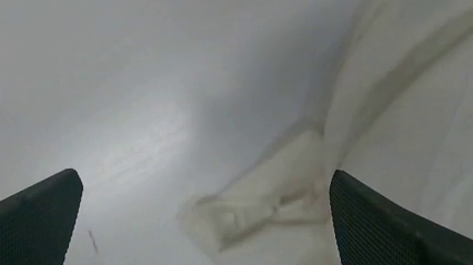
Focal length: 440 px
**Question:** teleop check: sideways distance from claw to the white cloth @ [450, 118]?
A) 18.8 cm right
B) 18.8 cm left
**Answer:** A

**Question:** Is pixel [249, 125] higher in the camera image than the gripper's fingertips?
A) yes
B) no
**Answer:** A

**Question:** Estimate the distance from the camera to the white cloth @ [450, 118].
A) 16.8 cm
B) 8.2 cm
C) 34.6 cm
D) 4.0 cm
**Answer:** C

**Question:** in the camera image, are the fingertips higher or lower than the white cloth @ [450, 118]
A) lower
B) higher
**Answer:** A

